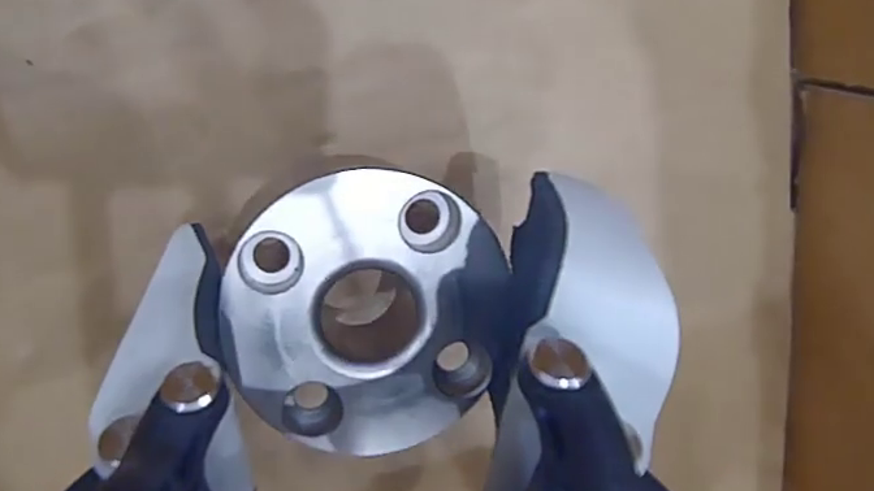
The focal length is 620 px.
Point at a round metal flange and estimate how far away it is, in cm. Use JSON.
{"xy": [312, 277], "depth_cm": 10.7}
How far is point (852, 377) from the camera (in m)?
0.15
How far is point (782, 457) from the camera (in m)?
0.19
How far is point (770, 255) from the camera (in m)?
0.16
